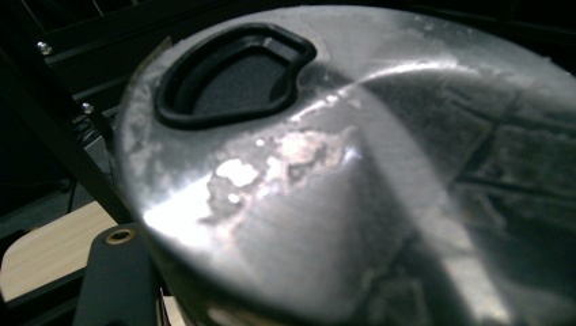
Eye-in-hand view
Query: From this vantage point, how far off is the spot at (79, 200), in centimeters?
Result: ~145.4 centimeters.
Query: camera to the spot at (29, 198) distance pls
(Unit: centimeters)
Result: ~139.4 centimeters.
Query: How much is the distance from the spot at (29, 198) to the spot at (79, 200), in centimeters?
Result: ~20.6 centimeters.
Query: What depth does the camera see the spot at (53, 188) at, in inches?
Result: ~56.9 inches.
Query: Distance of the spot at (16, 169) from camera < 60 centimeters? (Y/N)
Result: N.
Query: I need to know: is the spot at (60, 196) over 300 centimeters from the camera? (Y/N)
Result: N.
